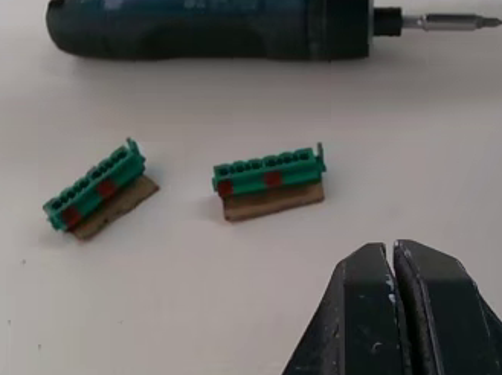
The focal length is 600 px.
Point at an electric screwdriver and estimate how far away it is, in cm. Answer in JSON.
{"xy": [298, 20], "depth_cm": 27.7}
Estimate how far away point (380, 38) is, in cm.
31.0
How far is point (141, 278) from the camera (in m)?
0.226
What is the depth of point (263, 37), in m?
0.285
